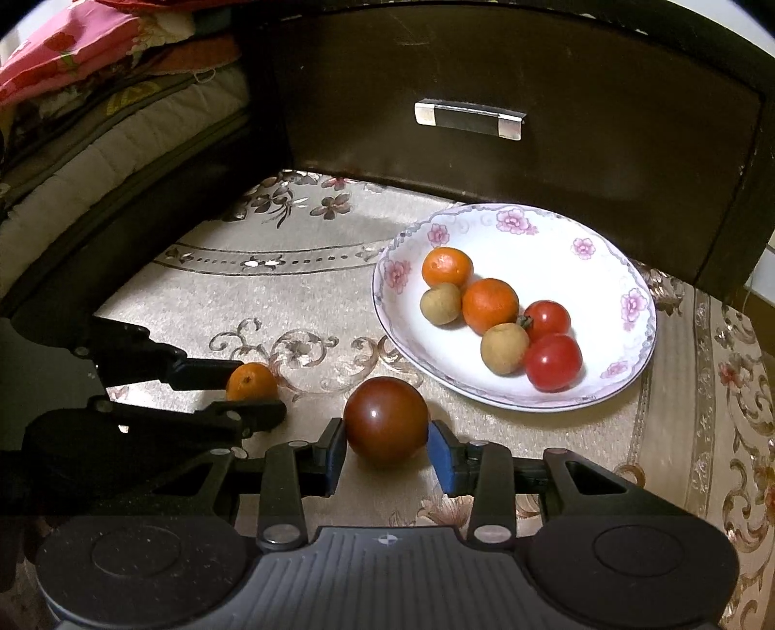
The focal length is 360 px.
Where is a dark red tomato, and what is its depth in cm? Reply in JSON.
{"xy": [386, 424], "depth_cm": 13.3}
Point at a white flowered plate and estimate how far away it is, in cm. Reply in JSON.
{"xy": [606, 262], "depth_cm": 22.2}
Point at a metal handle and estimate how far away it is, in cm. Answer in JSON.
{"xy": [469, 119], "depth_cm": 23.6}
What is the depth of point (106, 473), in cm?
7.9
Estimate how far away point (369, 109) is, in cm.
28.9
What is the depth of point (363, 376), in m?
0.21
